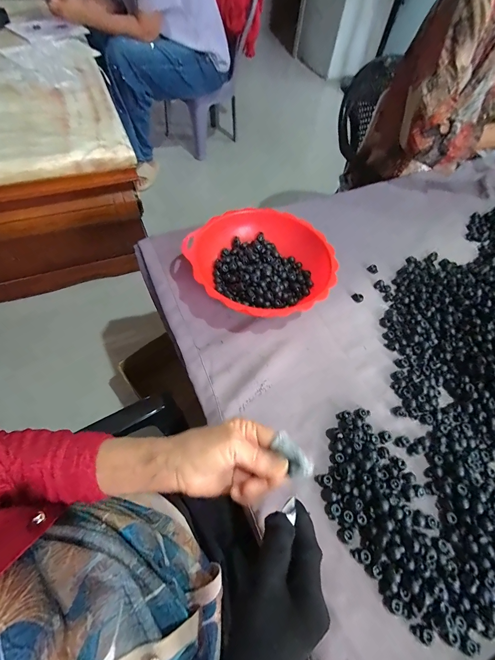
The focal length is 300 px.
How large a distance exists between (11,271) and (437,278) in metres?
1.289

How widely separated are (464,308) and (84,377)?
54.71 inches

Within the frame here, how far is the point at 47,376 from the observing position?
1.267 m

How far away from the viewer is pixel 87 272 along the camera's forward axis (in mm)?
1182

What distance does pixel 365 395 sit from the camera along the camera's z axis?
0.458 m

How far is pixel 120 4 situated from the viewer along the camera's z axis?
1241 mm

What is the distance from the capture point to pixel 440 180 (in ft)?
2.714

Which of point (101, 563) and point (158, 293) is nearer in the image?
point (101, 563)

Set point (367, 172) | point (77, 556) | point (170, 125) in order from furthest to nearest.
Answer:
point (170, 125) → point (367, 172) → point (77, 556)

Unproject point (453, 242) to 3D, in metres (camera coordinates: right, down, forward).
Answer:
(0.470, -0.200, 0.682)

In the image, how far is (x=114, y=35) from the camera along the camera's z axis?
4.197 ft

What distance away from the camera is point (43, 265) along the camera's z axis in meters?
1.078

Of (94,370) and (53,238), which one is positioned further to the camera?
(94,370)

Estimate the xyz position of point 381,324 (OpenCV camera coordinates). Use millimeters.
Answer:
(240, -9, 534)

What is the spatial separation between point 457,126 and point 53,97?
1172 mm

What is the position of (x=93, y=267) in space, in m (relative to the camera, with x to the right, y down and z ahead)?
(-0.603, -0.244, 1.173)

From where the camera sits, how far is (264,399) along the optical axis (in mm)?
436

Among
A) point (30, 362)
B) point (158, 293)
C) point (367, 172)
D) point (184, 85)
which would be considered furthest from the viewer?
point (184, 85)

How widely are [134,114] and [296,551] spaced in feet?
5.542

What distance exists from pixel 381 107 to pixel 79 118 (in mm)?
906

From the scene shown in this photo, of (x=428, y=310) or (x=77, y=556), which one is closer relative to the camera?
(x=77, y=556)

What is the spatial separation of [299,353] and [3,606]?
0.404 metres

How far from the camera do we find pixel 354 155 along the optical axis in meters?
1.022
